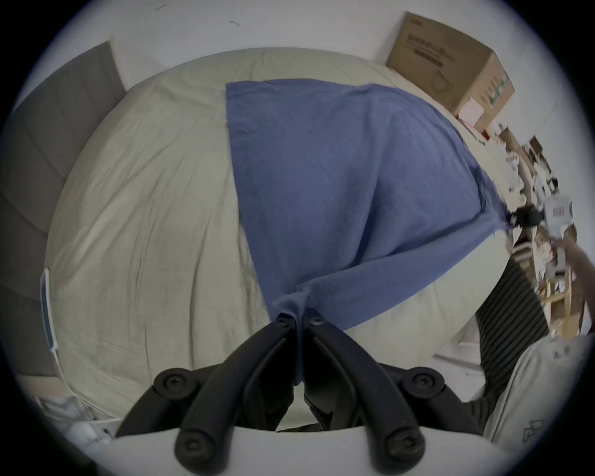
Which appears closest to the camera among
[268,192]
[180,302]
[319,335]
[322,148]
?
[319,335]

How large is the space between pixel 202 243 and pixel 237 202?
5.4 cm

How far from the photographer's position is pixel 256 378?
51 millimetres

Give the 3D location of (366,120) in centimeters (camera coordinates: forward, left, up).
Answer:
(22.8, -11.1, 19.1)

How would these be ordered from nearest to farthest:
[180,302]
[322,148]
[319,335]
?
[319,335]
[180,302]
[322,148]

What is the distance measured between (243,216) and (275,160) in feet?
0.254

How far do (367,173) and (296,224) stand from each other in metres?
0.109

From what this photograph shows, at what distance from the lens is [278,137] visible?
0.201 metres

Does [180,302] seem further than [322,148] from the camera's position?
No

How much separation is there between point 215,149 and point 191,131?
0.075 meters

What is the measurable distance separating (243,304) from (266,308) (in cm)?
2.0

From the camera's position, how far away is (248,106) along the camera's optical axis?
224 mm

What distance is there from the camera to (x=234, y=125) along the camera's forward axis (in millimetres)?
207

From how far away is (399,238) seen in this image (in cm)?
16.5

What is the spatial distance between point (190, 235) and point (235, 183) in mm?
72

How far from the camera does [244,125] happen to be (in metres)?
0.207

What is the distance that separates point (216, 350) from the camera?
12.1 cm

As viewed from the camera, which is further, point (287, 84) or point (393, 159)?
point (287, 84)

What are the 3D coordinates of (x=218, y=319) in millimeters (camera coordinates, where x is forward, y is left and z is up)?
(131, 68, -69)

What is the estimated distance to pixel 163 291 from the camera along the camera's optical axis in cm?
13.1

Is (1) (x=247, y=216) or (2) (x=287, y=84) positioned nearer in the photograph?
(1) (x=247, y=216)

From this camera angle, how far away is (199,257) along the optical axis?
14.6cm

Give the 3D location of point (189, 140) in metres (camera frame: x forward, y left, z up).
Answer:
(0.197, 0.155, 0.142)
